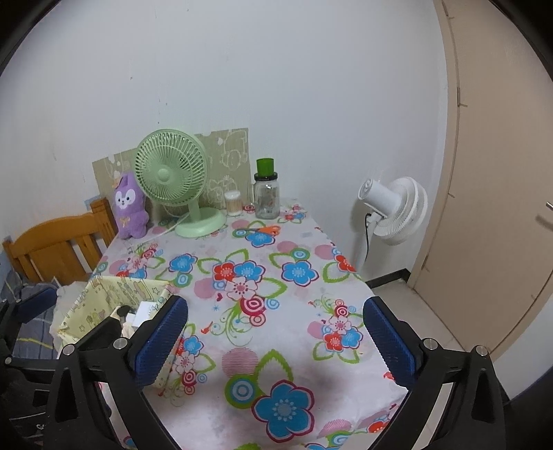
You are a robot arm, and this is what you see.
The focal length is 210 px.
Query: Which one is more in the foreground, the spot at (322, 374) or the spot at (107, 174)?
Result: spot at (322, 374)
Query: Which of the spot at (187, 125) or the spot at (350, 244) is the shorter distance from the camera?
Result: spot at (187, 125)
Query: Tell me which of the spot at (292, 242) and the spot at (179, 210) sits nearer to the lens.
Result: spot at (292, 242)
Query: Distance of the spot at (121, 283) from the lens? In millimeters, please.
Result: 310
